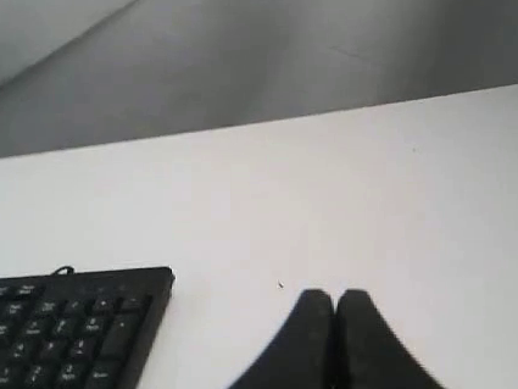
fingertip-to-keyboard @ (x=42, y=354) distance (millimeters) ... 294
